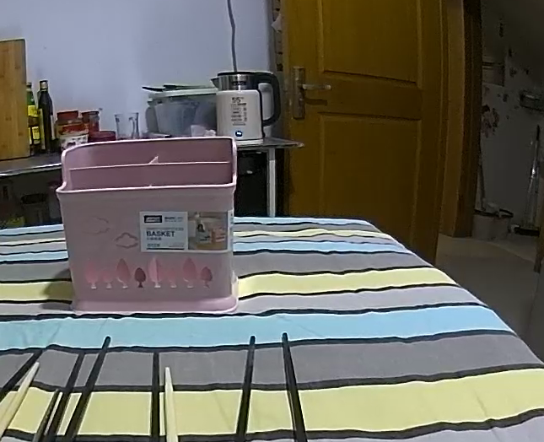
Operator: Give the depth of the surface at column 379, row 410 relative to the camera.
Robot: 29.4 centimetres
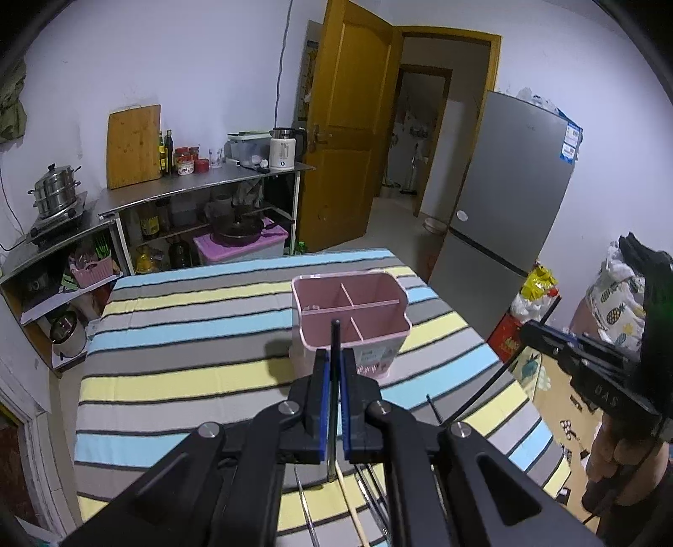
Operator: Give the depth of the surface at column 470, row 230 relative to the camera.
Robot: 112.6 centimetres
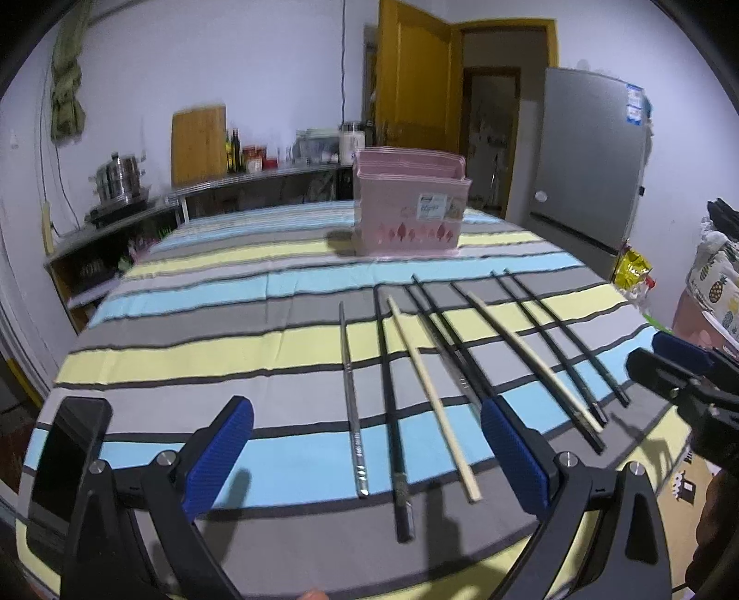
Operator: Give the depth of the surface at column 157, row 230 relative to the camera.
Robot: 96.9 centimetres
